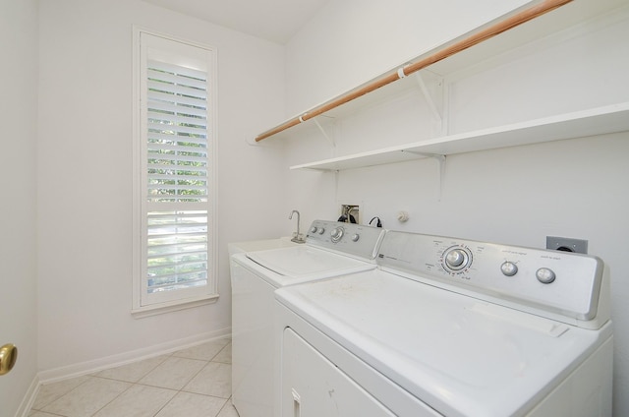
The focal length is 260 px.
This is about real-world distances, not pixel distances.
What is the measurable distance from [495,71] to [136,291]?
2679mm

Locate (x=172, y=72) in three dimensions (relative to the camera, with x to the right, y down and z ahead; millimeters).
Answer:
(-1175, -1127, 2170)

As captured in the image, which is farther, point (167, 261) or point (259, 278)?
point (167, 261)

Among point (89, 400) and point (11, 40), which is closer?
point (11, 40)

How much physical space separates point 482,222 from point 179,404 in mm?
2032

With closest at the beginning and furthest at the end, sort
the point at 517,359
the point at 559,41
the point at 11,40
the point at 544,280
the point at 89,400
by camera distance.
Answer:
the point at 517,359, the point at 544,280, the point at 559,41, the point at 11,40, the point at 89,400

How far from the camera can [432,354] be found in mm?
562

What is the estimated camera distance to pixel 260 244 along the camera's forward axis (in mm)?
2184

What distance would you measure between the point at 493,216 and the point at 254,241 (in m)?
1.81

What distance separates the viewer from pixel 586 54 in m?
0.89

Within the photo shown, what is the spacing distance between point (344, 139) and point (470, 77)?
0.89 meters

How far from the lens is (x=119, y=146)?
201cm

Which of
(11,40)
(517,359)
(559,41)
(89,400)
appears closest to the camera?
(517,359)

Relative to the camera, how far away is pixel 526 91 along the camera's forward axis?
1027 millimetres

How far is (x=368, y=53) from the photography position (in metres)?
1.74

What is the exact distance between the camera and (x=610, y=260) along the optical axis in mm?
851

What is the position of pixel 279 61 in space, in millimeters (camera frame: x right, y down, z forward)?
(-361, -1522, 2715)

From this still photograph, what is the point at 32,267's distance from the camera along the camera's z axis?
1.70 metres

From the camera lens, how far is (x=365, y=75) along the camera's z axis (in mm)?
1771

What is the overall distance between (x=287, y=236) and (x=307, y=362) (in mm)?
1854

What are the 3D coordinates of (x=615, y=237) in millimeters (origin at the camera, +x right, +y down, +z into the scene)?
(969, 93, 843)

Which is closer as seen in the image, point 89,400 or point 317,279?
point 317,279

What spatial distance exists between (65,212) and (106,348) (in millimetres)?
1058
